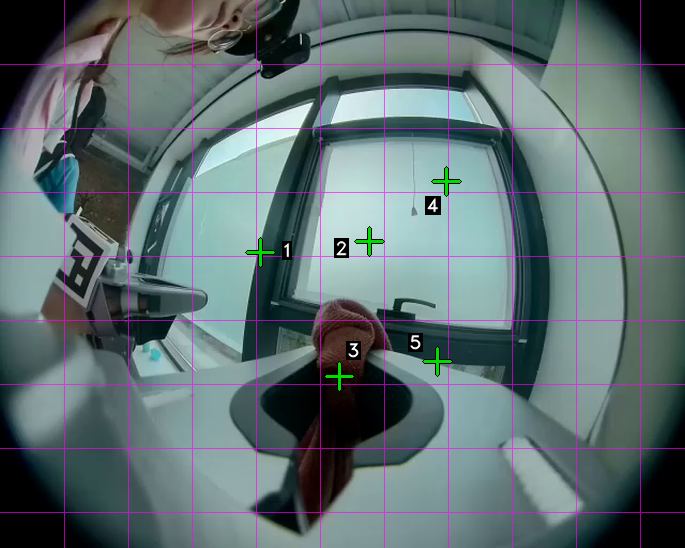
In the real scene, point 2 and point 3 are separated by 53.8 centimetres, point to point.
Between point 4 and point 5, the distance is 64.3 centimetres.
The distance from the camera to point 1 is 57.3 centimetres.
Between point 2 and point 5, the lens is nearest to point 5.
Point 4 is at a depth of 52.3 centimetres.
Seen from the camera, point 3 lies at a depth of 7.6 centimetres.
